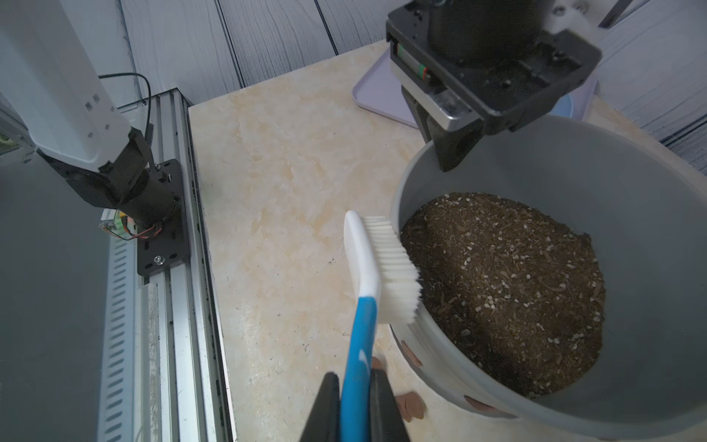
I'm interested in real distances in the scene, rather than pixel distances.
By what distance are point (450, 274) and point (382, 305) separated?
0.13 m

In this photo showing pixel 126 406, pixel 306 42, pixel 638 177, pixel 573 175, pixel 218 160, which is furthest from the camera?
pixel 306 42

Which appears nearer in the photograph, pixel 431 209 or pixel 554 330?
pixel 554 330

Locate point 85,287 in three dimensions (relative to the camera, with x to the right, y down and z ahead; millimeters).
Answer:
(-384, 73, 358)

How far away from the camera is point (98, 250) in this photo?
383mm

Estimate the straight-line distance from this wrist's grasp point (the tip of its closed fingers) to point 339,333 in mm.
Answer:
213

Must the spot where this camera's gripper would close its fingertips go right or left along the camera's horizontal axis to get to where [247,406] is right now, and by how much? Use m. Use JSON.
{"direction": "left", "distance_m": 0.115}

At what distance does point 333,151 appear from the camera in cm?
42.8

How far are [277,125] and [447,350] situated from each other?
1.534 feet

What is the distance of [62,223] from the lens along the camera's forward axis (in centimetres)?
41.0

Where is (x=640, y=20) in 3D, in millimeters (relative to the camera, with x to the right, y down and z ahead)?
(428, -292, 366)

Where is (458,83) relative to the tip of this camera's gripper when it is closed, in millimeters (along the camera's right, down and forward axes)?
(56, -124, 34)

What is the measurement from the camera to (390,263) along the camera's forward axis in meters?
0.12

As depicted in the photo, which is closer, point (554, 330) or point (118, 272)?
point (554, 330)

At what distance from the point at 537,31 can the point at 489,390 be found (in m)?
0.16

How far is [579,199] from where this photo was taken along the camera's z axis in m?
0.21

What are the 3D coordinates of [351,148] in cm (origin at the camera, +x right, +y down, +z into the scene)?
(0.2, -13.5, 42.5)

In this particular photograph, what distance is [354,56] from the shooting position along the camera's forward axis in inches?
21.38

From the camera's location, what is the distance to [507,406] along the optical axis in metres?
0.11

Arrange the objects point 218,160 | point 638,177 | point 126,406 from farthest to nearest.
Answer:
point 218,160
point 126,406
point 638,177

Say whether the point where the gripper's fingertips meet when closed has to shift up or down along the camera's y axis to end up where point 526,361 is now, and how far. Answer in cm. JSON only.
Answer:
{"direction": "down", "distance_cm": 3.9}

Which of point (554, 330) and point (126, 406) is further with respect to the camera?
point (126, 406)

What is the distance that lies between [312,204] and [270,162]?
0.12m

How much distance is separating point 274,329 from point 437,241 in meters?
0.22

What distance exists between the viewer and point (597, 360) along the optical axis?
0.590ft

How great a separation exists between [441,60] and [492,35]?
2.4 cm

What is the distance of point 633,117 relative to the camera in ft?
1.31
